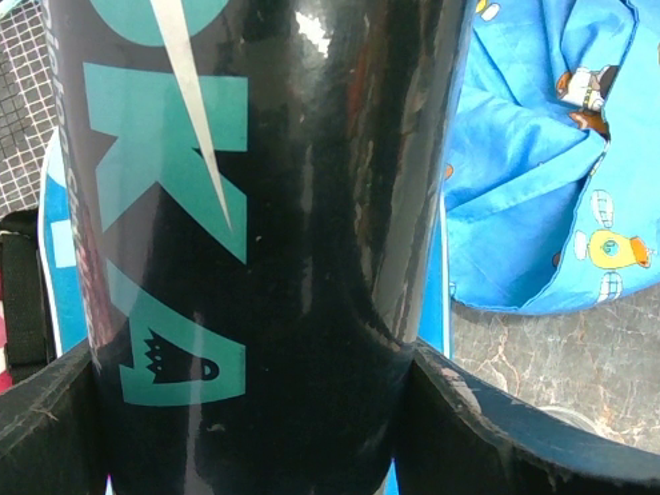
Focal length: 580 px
For this image, determine the depth of the spot at pixel (14,40). Answer in centimeters. A rough figure will do.
Answer:
39 centimetres
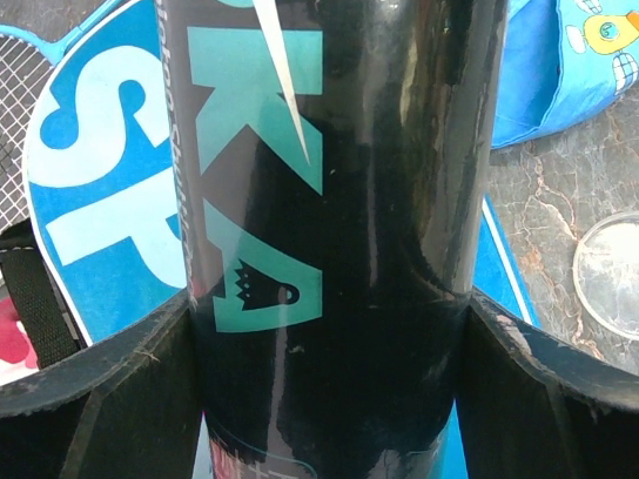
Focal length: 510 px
For this image, determine the depth of the spot at pixel (58,353). Answer in centimeters. A rough figure will do.
Answer:
27 centimetres
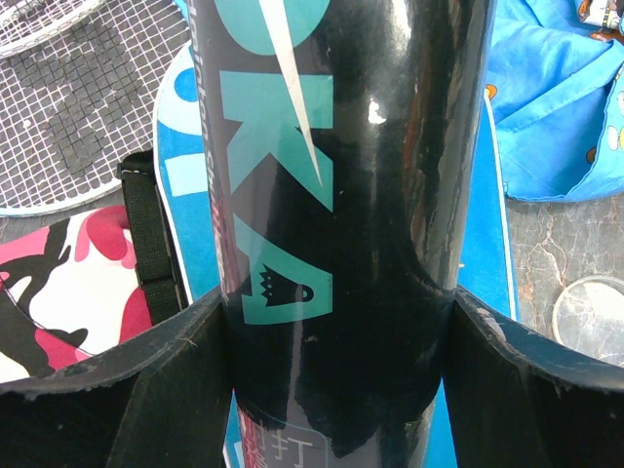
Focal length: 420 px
For this image, determine the depth of the spot at pixel (253,354). Answer in centimeters. A rough figure will do.
Answer:
11 centimetres
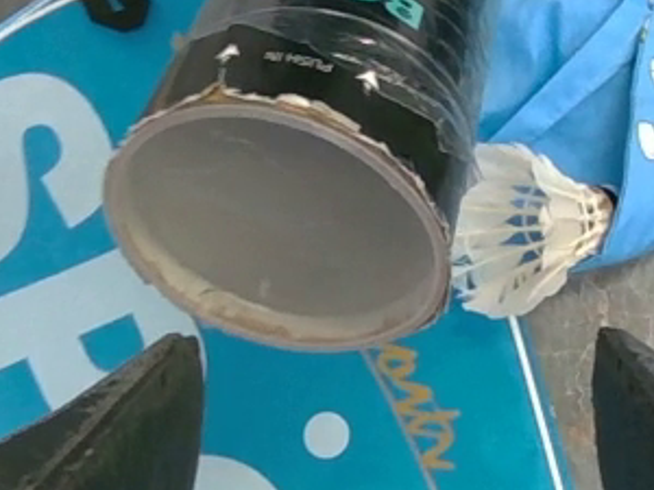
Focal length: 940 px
For this image, determine the depth of the spot at pixel (160,35). Answer in centimeters. A rough figure will do.
Answer:
42 centimetres
